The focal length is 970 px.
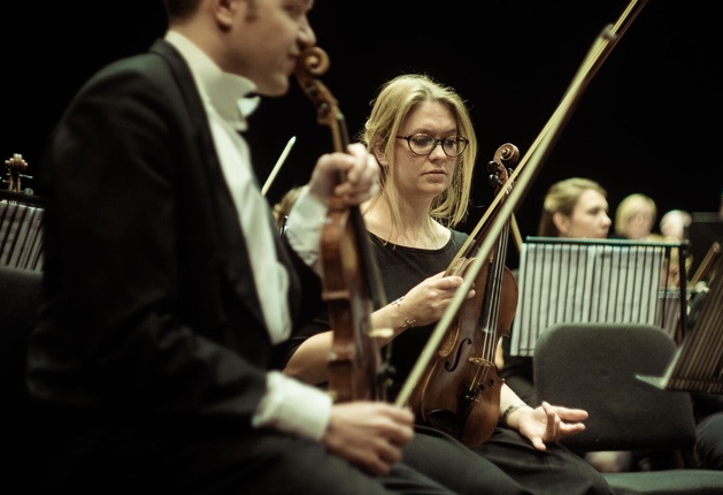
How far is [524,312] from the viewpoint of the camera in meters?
3.48

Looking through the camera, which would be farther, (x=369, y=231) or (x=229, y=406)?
(x=369, y=231)

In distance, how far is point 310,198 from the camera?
1.61 metres

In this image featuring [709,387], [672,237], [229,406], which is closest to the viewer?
[229,406]

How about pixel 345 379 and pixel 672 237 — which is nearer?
pixel 345 379

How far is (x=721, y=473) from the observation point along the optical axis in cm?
267

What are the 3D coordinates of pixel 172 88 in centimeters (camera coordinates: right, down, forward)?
(-25, -21, 130)

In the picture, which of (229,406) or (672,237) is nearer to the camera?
(229,406)

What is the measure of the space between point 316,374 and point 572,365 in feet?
3.13

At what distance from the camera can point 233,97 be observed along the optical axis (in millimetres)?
1451

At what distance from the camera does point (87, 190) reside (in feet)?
3.99

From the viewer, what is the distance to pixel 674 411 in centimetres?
275

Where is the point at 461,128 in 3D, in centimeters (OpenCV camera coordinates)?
(26, -30, 246)

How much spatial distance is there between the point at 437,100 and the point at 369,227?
1.20 feet

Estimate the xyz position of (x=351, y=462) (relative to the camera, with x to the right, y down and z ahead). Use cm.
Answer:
(-1, 29, 131)

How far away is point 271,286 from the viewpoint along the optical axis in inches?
54.7

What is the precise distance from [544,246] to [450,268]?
1268 millimetres

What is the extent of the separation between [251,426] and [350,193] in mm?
369

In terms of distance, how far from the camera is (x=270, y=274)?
139 centimetres

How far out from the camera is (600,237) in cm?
431

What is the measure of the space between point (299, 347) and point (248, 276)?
84cm

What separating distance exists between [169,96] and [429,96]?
1244mm

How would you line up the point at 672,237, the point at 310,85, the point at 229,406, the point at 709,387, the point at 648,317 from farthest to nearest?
1. the point at 672,237
2. the point at 648,317
3. the point at 709,387
4. the point at 310,85
5. the point at 229,406
